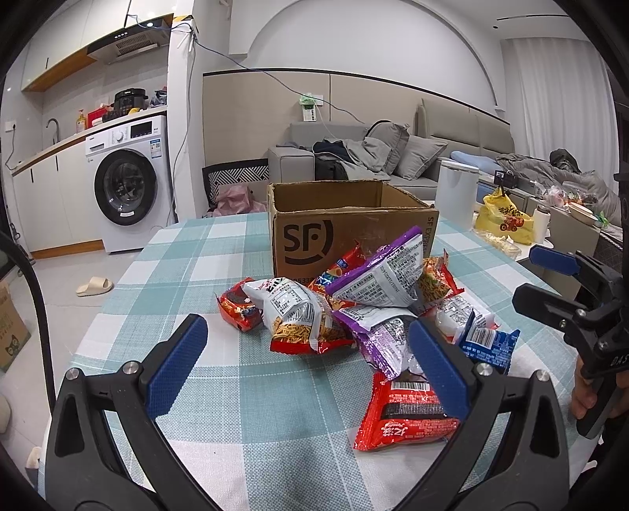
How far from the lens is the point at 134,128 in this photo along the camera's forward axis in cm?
121.4

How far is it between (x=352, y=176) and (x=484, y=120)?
2.878 meters

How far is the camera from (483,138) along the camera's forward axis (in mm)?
2588

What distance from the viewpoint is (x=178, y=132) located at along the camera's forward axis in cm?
137.0

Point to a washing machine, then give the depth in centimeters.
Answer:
[125, 193], 142.7 centimeters

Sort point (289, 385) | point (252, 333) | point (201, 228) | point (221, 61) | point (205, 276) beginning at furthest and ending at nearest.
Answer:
1. point (221, 61)
2. point (201, 228)
3. point (205, 276)
4. point (252, 333)
5. point (289, 385)

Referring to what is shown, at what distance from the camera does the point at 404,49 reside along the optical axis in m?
2.077

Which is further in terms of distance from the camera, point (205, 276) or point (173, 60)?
point (173, 60)

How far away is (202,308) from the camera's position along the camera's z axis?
316mm

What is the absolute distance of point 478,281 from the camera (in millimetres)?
309

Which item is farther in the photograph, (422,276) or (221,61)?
(221,61)

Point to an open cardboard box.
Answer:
(346, 232)

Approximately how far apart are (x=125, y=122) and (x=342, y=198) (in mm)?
1790

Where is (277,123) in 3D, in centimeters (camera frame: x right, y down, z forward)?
(-31.2, -125.7, 224.3)

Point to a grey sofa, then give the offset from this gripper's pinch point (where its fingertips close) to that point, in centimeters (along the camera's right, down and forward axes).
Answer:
(412, 186), offset (83.3, -50.8, 162.6)

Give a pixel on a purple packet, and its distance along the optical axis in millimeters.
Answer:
(385, 275), 208 millimeters

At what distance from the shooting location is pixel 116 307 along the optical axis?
278 mm

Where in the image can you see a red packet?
(405,416)

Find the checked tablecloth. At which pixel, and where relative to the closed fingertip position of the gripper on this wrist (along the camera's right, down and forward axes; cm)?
(196, 267), offset (-20.7, 0.6, 28.7)

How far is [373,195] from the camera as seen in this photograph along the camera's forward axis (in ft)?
1.377

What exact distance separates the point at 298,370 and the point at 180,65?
1.878 m

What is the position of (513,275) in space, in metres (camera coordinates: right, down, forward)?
(0.373, 0.053, 0.320)

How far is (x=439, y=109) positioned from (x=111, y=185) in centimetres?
351.7
